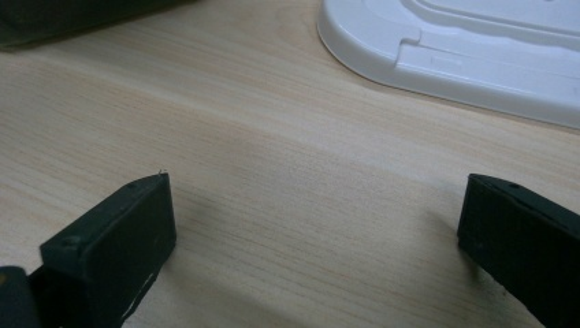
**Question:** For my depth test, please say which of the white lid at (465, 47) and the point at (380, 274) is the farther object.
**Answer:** the white lid at (465, 47)

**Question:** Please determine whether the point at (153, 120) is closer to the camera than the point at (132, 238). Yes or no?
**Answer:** no

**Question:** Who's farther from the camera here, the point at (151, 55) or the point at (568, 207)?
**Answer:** the point at (151, 55)

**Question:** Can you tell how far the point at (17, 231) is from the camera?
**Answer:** 9.7cm

